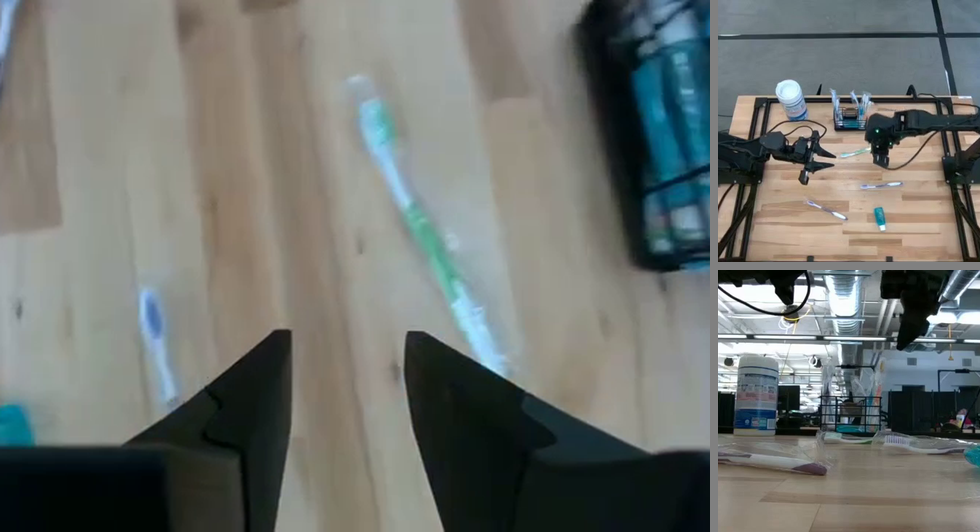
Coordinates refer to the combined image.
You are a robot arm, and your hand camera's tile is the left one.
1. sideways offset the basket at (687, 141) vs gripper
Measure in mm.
right 180 mm
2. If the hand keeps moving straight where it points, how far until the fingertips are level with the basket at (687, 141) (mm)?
147 mm
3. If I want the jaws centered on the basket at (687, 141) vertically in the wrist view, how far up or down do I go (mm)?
up 32 mm
